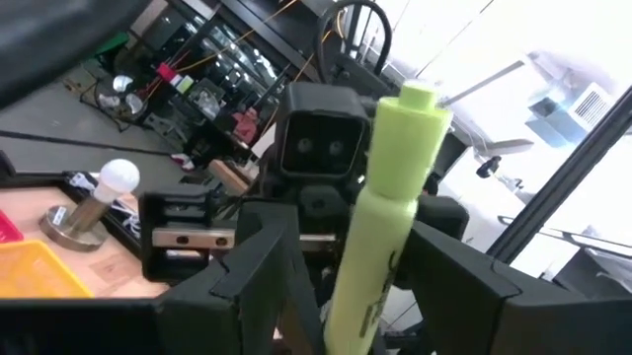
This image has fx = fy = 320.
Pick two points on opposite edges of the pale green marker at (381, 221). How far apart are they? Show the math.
Actual size ≈ 1.6 cm
Opposite edges: (353, 212), (409, 231)
Apparent size = √((409 - 353)² + (231 - 212)²) = 59 px
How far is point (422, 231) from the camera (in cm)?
9.4
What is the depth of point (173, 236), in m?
0.17
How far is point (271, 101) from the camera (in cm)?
411.4
